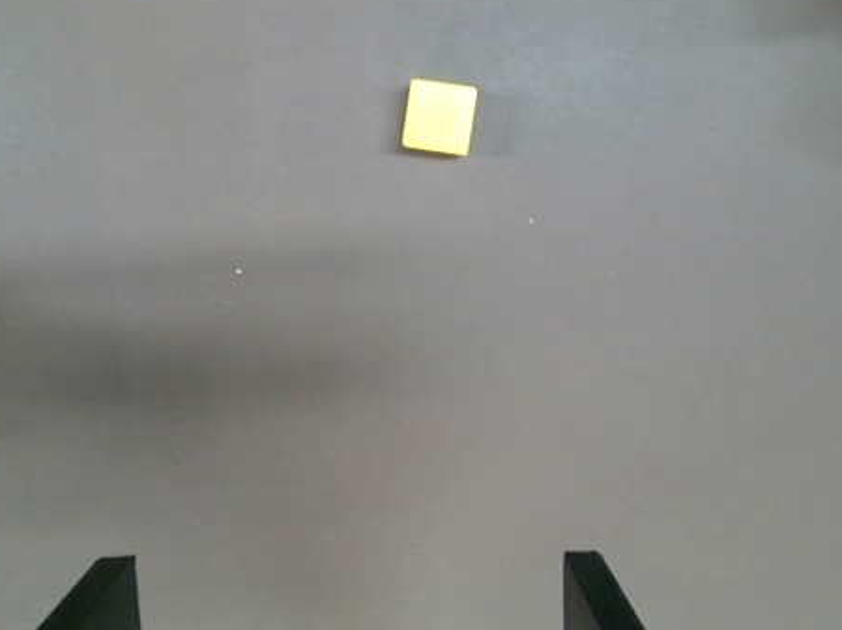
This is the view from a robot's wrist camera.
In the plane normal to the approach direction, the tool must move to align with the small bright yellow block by 43 mm right and 148 mm up.
